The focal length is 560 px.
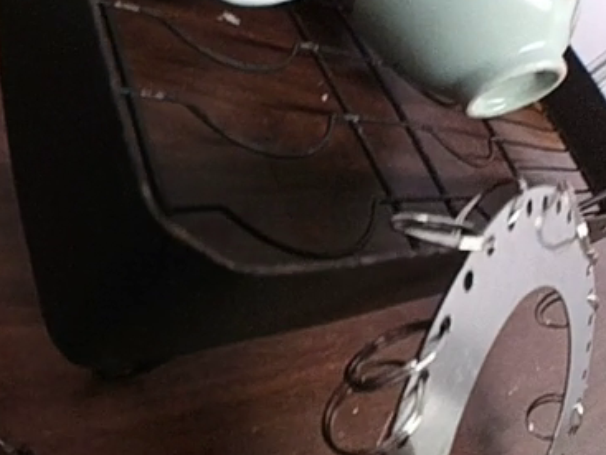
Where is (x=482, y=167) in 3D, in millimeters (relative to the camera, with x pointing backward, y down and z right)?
(-310, -34, 105)

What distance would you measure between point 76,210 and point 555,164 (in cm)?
37.0

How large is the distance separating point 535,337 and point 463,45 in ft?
0.485

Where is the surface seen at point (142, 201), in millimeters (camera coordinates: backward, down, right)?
(-66, -3, -20)

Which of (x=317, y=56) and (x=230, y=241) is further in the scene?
(x=317, y=56)

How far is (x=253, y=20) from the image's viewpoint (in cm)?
23.8

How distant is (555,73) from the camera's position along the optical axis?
0.757 ft

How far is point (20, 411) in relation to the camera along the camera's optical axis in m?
0.105

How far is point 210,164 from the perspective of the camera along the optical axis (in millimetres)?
177

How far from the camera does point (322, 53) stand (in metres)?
0.259

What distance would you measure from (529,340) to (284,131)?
15.7 centimetres

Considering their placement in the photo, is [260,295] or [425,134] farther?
[425,134]

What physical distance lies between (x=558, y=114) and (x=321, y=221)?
297 millimetres

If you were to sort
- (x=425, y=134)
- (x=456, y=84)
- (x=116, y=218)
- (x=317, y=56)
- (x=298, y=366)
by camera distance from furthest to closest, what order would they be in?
1. (x=425, y=134)
2. (x=317, y=56)
3. (x=456, y=84)
4. (x=298, y=366)
5. (x=116, y=218)

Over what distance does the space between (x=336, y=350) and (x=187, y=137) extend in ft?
0.274

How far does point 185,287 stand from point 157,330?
0.018 m

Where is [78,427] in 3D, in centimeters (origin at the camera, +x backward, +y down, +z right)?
(-11.2, 4.5, -5.0)

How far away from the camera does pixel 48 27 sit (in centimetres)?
8.8

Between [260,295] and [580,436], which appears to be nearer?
[260,295]

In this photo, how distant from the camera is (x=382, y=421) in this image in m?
0.171

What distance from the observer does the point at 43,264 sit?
0.310 feet

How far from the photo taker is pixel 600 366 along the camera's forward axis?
0.302 m

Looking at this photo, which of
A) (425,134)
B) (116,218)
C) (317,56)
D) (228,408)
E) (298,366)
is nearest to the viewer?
(116,218)
